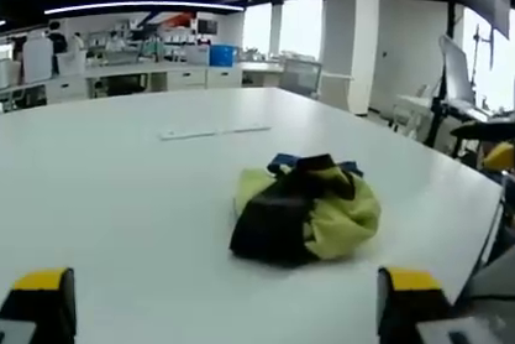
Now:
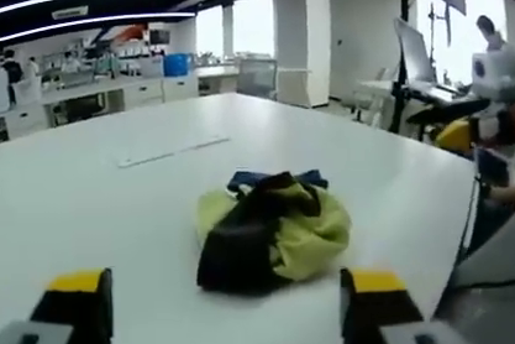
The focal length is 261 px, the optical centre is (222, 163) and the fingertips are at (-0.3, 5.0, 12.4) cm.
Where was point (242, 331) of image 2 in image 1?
[268, 298]
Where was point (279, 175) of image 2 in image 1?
[320, 156]
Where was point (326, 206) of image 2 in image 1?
[361, 192]
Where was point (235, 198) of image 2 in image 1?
[274, 177]
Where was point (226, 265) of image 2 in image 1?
[263, 232]
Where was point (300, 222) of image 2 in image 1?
[335, 203]
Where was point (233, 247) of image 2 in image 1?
[273, 216]
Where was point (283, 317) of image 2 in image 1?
[310, 291]
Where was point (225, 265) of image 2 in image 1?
[262, 232]
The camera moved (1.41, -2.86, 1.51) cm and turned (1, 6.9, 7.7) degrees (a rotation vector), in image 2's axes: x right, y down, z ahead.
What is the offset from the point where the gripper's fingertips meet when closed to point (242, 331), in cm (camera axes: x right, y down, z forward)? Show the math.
Match in image 1: (268, 298)
Lens distortion: too large to triangulate
Depth by eye ≈ 20.1 cm
Right of the camera ≈ 1.8 cm
Down from the camera ≈ 15.1 cm
Offset = (right, down, depth) - fingertips = (1.8, 15.1, 20.1) - (-0.3, 5.0, 12.4) = (2.1, 10.1, 7.7) cm
Is that point where the fingertips would close? no
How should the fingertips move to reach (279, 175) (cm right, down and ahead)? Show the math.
Match in image 1: (320, 156)
Lens distortion: small
Corrected for the turn = (320, 156) rotated by (-1, -6.9, -7.7) degrees = (284, 150)
Disparity in y = 150 - 175 = -25 px
Pixels from centre = 150 - 163 = -13 px
Depth = (focal length · move down - pixels from centre · move ahead) / disparity = (261 · (-2.86) - (-13) · 1.51) / (-25) = (-746.46 - (-19.63)) / (-25) = -726.83 / (-25) = 29.1 cm
Right of the camera = (x - centre x) · depth / focal length = (279 - 222) · 29.1 / 261 = 6.4 cm
Down from the camera = (y - centre y) · depth / focal length = (175 - 163) · 29.1 / 261 = 1.3 cm
Offset = (right, down, depth) - fingertips = (6.4, 1.3, 29.1) - (-0.3, 5.0, 12.4) = (6.7, -3.7, 16.7) cm
Is that point where the fingertips would close? no
